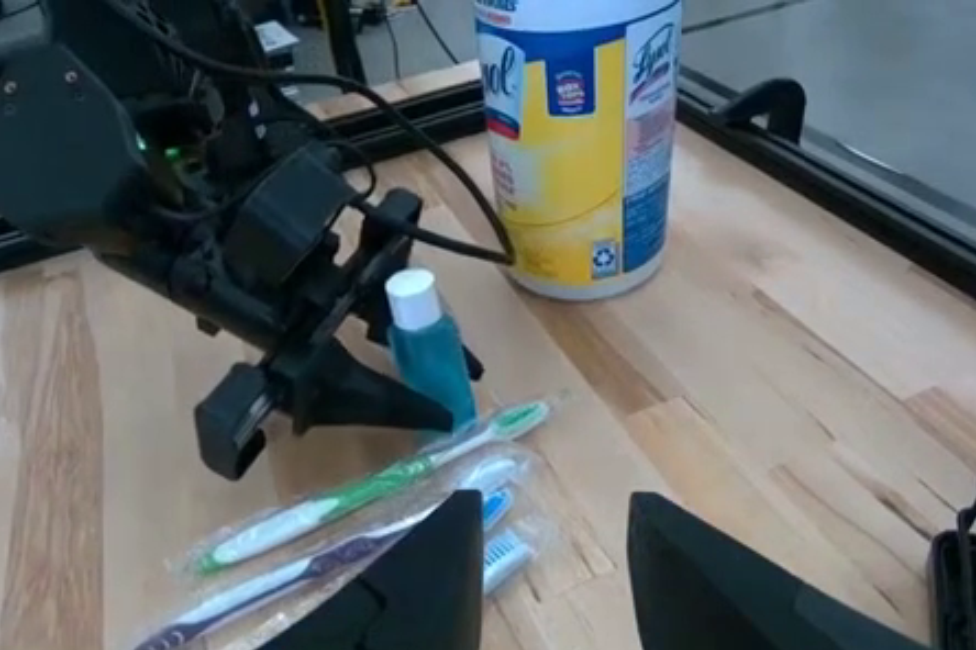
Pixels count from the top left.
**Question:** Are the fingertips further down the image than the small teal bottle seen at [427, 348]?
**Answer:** yes

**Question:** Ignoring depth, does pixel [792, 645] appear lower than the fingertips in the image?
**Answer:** yes

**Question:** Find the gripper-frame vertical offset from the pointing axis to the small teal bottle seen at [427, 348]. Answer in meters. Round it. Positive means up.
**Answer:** -0.04

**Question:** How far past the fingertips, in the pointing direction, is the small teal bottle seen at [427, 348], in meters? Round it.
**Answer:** 0.23

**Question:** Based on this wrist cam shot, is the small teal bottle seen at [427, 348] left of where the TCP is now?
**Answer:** yes

